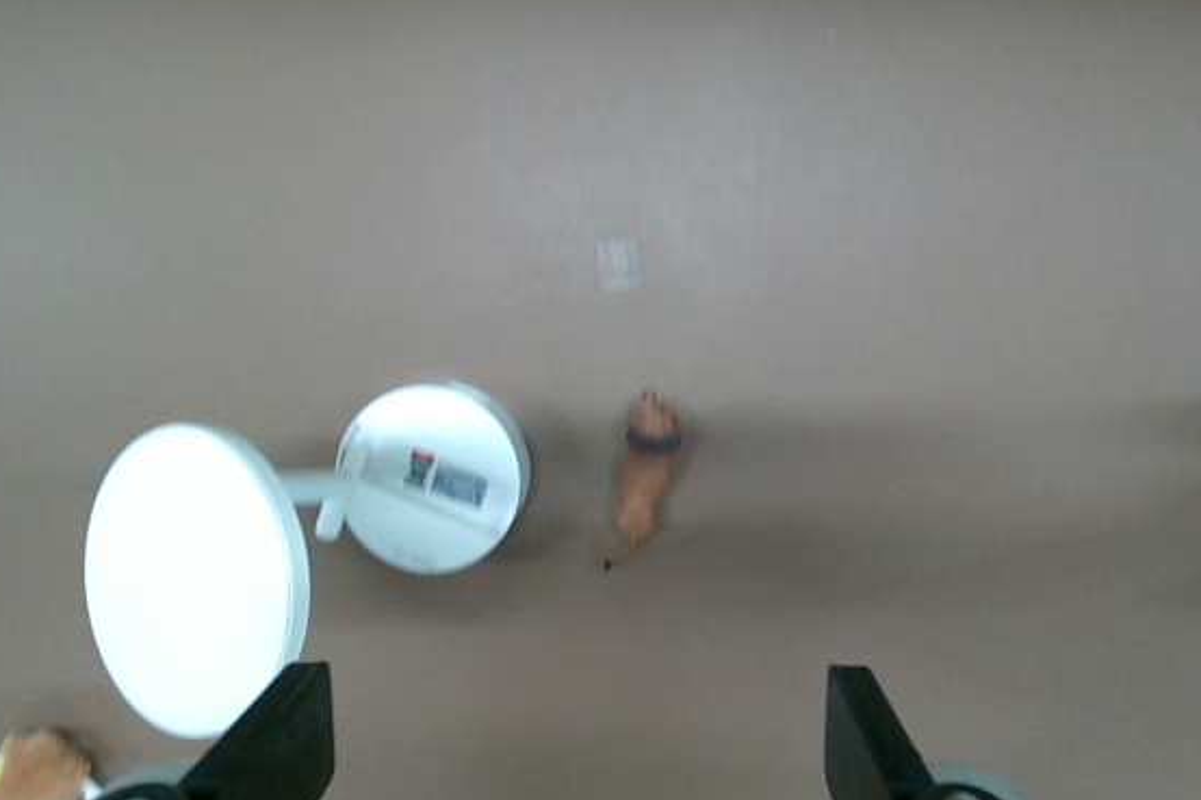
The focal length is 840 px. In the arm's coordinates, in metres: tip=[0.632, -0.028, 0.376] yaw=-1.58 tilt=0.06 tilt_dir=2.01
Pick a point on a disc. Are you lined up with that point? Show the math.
Disc: at (196, 575)
Going straight down, the gripper lands at: (646, 414)
Offset right in the image: about -0.164 m
Offset up in the image: about -0.030 m
Image right, in the arm's axes = (cos(yaw), sin(yaw)) = (cos(-1.58), sin(-1.58)) = (-0.009, -1.000)
Image up, in the arm's axes = (-sin(yaw), cos(yaw)) = (1.000, -0.009)
Move = offset right * image right + offset up * image up = -0.164 * (-0.009, -1.000) + (-0.030) * (1.000, -0.009) = (-0.029, 0.164) m
Goal = tip + move = (0.632, -0.028) + (-0.029, 0.164) = (0.603, 0.136) m
Distance to move = sqrt((-0.029)^2 + 0.164^2) = 0.167 m
Lined up (within 0.02 m)? 0.167 >= 0.02, so no
